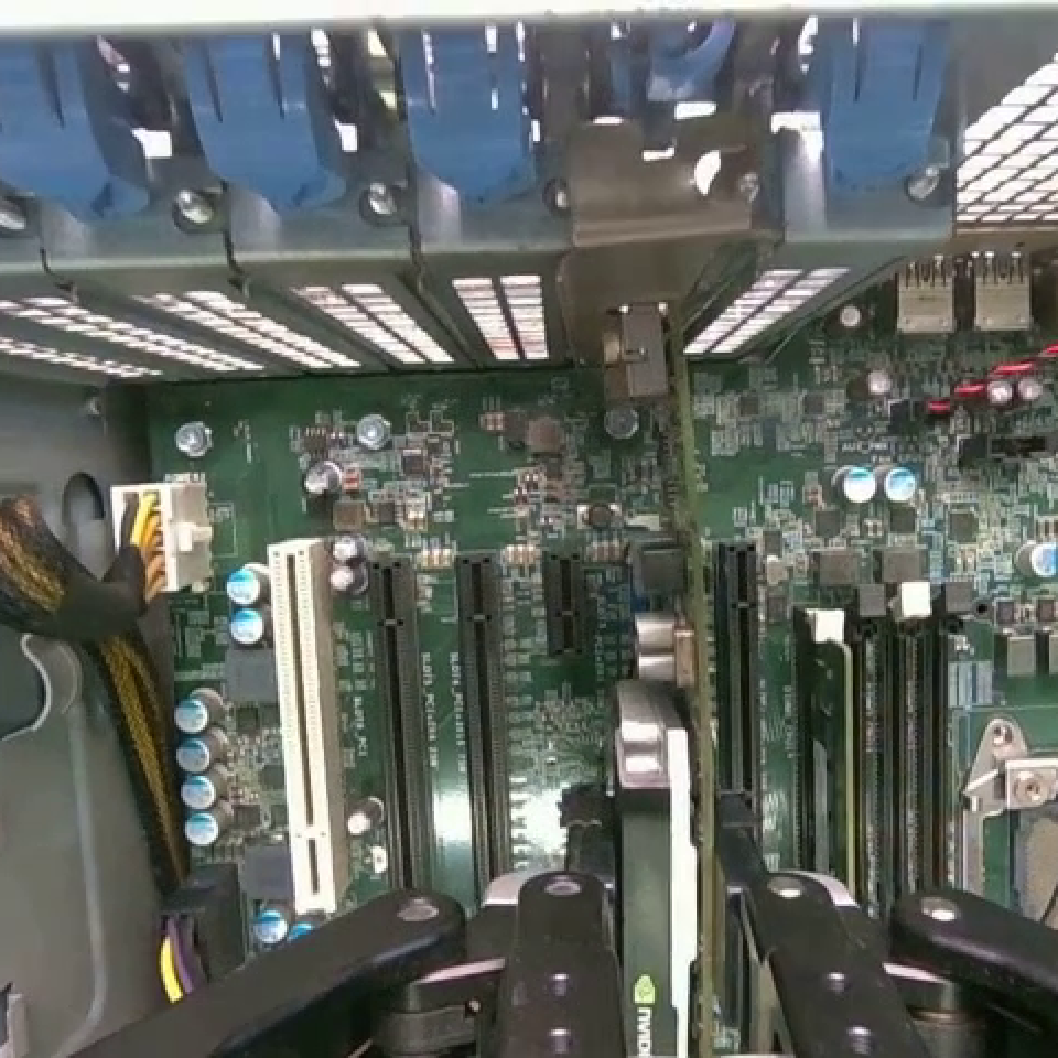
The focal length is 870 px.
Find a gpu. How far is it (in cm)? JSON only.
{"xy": [653, 823], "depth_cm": 13.2}
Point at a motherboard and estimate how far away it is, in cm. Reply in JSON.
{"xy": [508, 468], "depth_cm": 20.6}
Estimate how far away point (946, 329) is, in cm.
19.4
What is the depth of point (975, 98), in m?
0.108
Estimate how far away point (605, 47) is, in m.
0.087
